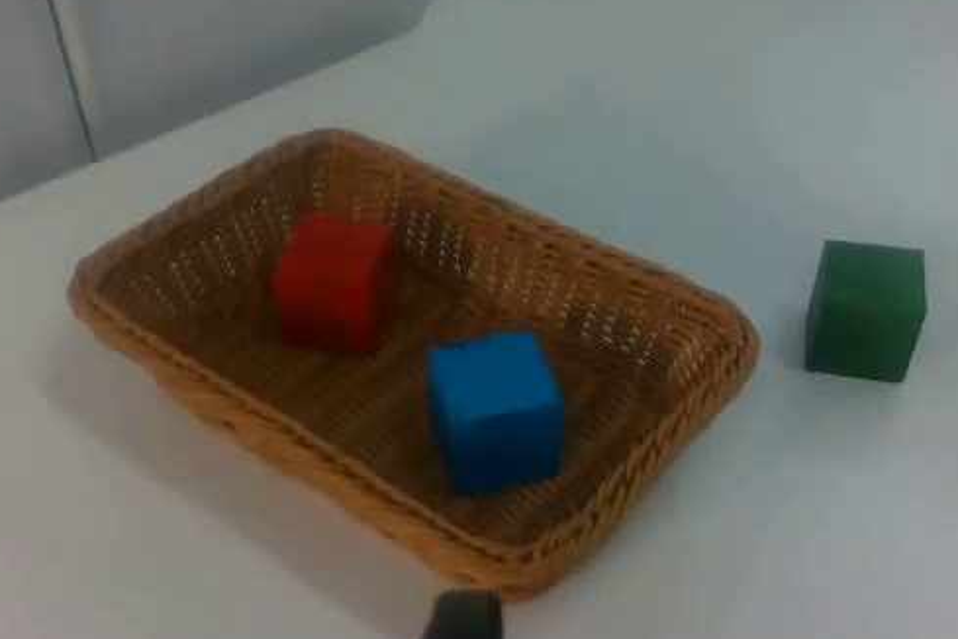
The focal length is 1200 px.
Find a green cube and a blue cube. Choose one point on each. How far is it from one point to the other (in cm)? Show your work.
Green cube: pixel (868, 300), depth ≈ 58.6 cm
Blue cube: pixel (498, 416), depth ≈ 51.5 cm
Gap across the image ≈ 18.8 cm
Depth gap = 58.6 - 51.5 = 7.1 cm
Distance = √(gap across the image² + depth gap²) = √(18.8² + 7.1²) = 20.1 cm
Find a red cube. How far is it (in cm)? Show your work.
Location: (337, 271)
Edge pixels: (325, 349), (340, 221)
Span in the image = √((340 - 325)² + (349 - 221)²) = 129 px
Actual span ≈ 6.6 cm
Depth = focal length × actual span / span in the image = 1200 × 6.6 / 129 = 61.4 cm
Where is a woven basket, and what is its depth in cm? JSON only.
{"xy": [651, 349], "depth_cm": 58.5}
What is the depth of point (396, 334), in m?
0.629
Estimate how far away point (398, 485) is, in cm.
55.1
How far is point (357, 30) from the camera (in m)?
0.904
